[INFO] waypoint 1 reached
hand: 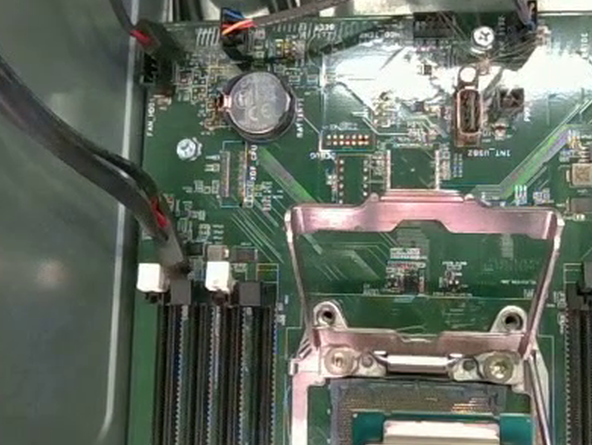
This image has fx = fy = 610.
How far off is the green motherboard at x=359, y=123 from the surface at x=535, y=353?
3.4 in
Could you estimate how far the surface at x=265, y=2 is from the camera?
8.4 in
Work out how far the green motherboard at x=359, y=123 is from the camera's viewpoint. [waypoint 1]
7.4 in
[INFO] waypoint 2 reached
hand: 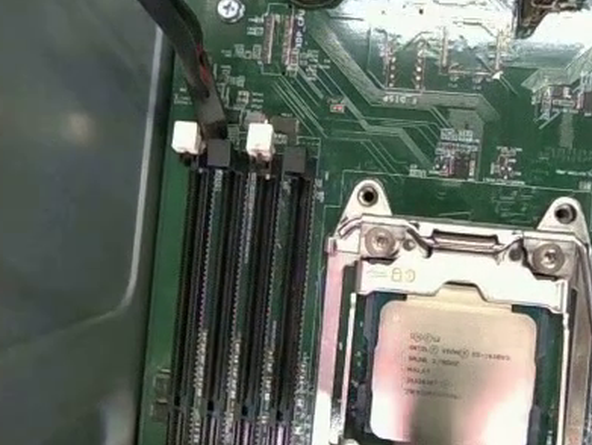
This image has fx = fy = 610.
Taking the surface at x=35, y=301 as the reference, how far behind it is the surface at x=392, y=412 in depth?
1.2 in
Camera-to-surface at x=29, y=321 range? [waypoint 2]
5.3 in
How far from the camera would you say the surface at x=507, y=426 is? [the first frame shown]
6.1 in
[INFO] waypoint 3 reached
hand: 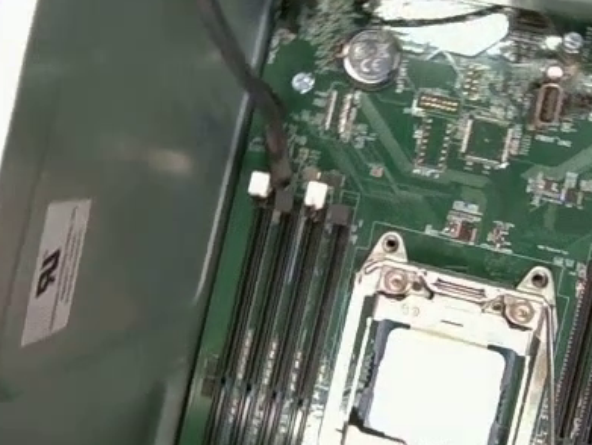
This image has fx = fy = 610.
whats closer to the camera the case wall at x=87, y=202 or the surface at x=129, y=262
the case wall at x=87, y=202
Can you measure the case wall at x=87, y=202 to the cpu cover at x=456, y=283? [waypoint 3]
5.2 in
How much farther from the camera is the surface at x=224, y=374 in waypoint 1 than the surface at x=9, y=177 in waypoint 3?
3.2 in
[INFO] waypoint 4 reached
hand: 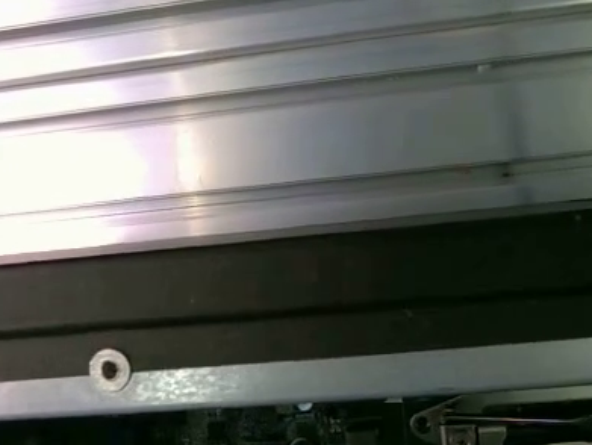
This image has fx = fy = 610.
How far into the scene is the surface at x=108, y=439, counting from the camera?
8.8 in
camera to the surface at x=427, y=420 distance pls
8.2 in
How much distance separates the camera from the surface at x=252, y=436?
8.8 in
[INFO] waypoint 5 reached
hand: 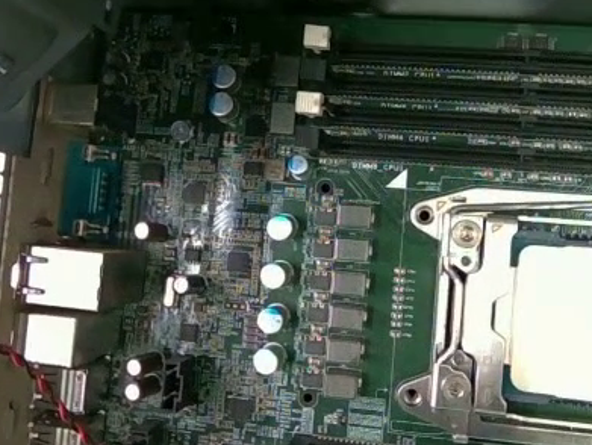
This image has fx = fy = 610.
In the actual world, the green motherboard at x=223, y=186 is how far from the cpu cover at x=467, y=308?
3.4 in
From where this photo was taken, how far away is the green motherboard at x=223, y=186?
7.8 in
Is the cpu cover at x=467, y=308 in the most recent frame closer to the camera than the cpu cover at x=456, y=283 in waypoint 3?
yes
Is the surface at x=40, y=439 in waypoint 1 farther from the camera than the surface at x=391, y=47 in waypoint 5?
no
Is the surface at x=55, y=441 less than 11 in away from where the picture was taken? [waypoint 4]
yes
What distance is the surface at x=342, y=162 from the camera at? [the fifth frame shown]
7.5 in
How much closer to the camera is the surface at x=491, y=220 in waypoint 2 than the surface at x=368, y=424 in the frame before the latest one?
1.8 in
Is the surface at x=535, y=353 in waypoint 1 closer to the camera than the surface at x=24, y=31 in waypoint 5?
no
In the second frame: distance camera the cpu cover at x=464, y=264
6.4 in
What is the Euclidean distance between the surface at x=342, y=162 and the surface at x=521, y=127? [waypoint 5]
2.2 in
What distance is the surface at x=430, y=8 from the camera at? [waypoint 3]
8.6 in
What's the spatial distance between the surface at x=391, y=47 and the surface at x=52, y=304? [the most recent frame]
5.0 in
